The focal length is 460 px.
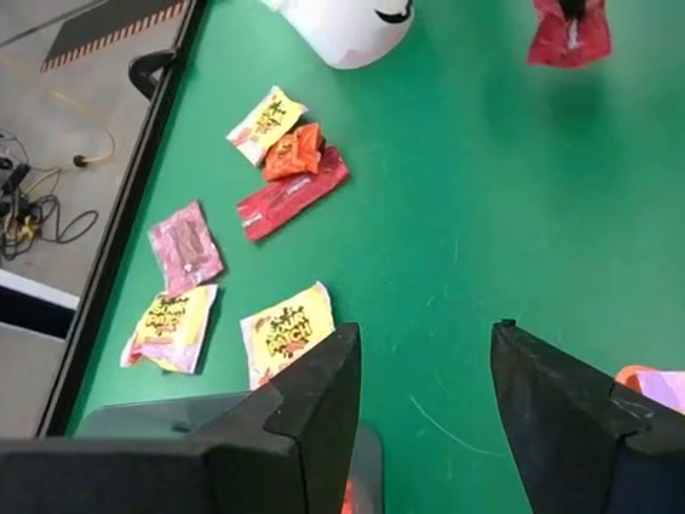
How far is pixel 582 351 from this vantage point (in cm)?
26.4

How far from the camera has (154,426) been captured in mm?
310

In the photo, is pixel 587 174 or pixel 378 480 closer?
pixel 378 480

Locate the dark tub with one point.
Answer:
(209,414)

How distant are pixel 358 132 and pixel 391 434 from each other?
26.6cm

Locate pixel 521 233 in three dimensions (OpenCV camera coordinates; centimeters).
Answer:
(12.5, -1.6, 31.3)

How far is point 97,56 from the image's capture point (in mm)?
3029

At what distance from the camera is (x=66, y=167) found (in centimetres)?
262.6

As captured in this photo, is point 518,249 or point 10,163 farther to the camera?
point 10,163

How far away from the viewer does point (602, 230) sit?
287 mm

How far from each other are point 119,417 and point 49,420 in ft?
0.595

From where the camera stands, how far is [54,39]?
3.485 m

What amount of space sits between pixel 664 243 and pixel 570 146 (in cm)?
9.7

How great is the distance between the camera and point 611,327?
26.1 cm

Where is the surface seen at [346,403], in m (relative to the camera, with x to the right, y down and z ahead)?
(0.001, 0.027, 0.085)

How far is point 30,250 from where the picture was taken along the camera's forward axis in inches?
95.85

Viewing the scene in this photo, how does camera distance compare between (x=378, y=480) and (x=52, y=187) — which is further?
(x=52, y=187)

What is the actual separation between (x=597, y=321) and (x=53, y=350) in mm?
2180
